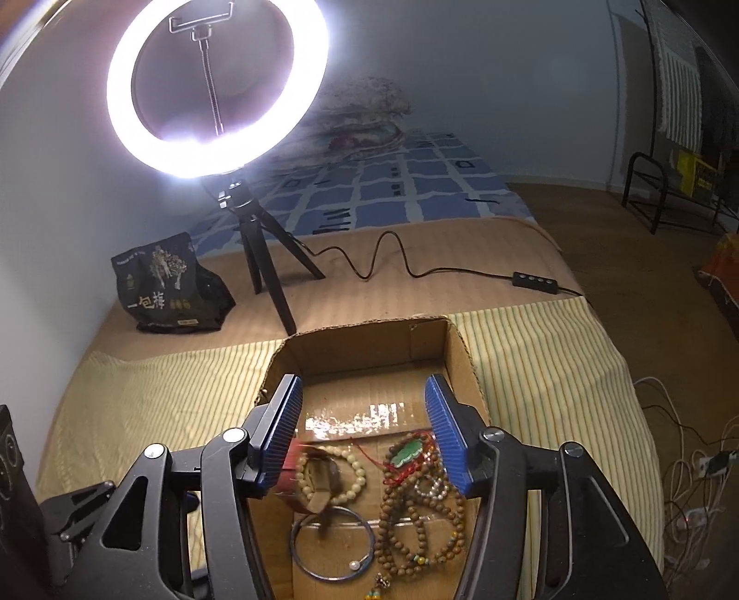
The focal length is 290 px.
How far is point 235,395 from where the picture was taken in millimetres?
300

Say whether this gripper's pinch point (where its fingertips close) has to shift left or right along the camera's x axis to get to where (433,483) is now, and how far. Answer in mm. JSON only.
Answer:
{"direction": "right", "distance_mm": 55}

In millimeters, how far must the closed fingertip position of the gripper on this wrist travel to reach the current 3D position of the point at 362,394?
149

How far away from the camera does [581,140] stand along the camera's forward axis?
42.69 inches

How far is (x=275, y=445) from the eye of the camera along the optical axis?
0.081m

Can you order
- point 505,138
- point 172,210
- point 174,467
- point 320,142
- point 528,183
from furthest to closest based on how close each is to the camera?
1. point 528,183
2. point 505,138
3. point 320,142
4. point 172,210
5. point 174,467

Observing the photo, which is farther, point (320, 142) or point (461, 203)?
point (320, 142)

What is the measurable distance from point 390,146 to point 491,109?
728 millimetres

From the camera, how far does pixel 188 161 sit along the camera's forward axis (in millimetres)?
242

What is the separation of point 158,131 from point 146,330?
1.232ft

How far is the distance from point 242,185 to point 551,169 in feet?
5.680

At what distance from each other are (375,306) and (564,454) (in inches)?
12.52

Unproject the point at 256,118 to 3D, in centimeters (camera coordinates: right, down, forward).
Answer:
(-11.0, -19.3, 23.0)

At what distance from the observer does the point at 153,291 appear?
0.388 m

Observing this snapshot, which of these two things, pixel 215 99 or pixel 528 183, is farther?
pixel 528 183

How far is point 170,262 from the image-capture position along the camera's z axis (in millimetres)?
353

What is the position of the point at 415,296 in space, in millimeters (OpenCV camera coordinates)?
(68, -14, 372)

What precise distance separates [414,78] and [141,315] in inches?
57.48

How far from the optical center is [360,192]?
2.358 feet

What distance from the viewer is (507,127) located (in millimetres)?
1162

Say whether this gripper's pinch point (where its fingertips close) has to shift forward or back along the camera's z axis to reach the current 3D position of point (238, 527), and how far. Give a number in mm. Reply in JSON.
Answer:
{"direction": "back", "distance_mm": 86}

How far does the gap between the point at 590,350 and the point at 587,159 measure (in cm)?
172.5

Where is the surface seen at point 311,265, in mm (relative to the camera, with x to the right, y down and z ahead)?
(-80, -62, 423)

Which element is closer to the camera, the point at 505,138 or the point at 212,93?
the point at 212,93

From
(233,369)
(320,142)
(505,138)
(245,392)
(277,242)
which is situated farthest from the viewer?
(505,138)

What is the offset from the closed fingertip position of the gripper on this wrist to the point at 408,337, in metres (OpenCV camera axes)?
(0.041, -0.008, 0.138)

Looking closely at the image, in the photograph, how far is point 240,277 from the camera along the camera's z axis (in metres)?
0.492
